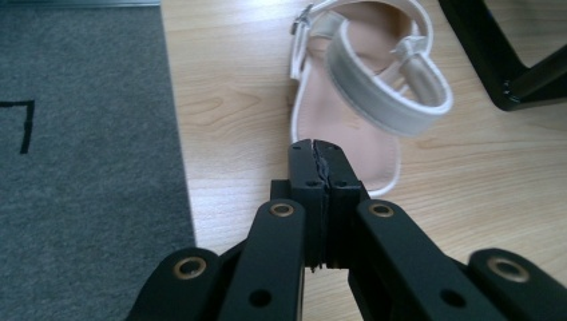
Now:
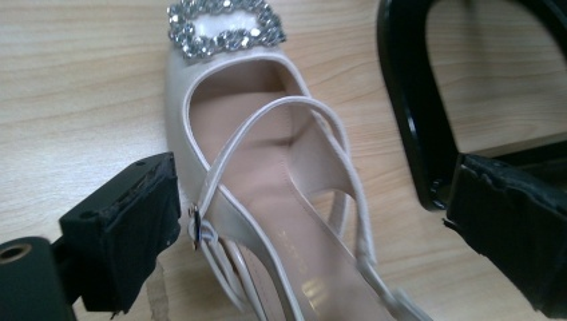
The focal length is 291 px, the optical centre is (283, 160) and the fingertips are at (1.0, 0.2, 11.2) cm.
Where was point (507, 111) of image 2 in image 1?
[555, 44]
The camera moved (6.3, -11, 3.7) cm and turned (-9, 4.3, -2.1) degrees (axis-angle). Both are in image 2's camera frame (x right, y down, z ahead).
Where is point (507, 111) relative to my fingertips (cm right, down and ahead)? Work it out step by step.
Match in image 1: (555, 44)
Lens distortion: small
Corrected for the turn = (555, 44) rotated by (9, -4.3, 2.1) degrees = (539, 7)
Shift in y = 7 − 111 = -104 px
Pixels from centre = 7 − 160 = -153 px
Depth = (focal length × move down − pixels from centre × move ahead) ÷ shift = (291 × (-11) − (-153) × 3.7) ÷ (-104) = (-3201 − (-566.1)) ÷ (-104) = -2634.9 ÷ (-104) = 25.3 cm
Right of the camera ≈ 19.7 cm
Down from the camera ≈ -4.3 cm
Offset = (right, down, depth) − fingertips = (19.7, -4.3, 25.3) − (1.0, 0.2, 11.2) = (18.7, -4.5, 14.1) cm
If I closed now, would that point be between the fingertips? no
